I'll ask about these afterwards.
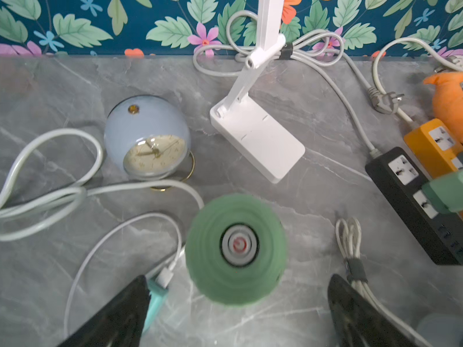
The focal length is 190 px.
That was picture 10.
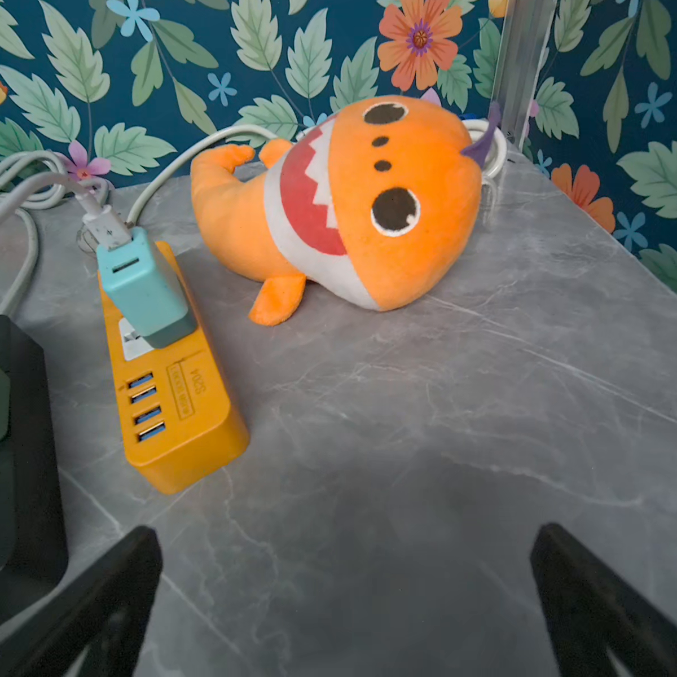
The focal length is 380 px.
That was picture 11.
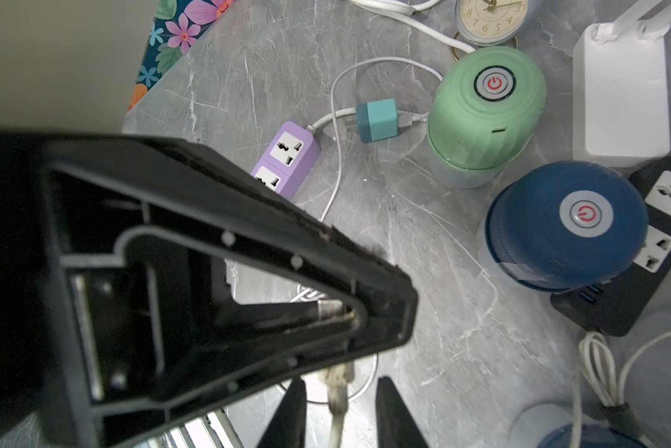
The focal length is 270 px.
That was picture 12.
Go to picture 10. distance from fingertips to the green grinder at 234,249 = 4 centimetres
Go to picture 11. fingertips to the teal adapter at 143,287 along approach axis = 9 centimetres
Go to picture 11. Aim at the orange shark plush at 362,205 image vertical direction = up
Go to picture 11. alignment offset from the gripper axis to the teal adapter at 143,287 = 9 centimetres left, then 3 centimetres up
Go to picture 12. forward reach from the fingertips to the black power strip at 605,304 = 12 centimetres
